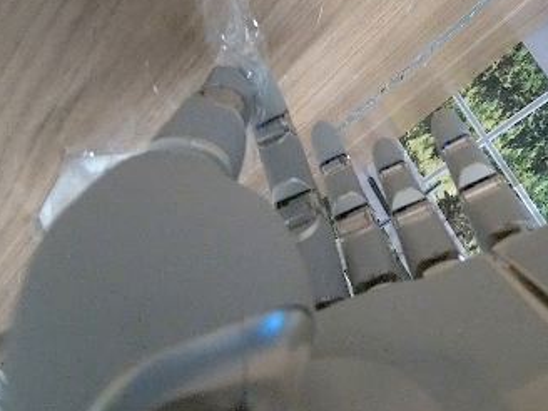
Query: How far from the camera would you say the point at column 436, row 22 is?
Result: Approximately 0.295 m.
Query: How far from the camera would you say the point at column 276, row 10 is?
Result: Approximately 0.184 m.
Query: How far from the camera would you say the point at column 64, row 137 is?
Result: Approximately 0.191 m.
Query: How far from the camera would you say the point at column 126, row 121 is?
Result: Approximately 0.202 m.
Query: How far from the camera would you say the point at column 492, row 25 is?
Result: Approximately 0.376 m.
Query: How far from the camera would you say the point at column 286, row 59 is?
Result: Approximately 0.227 m.
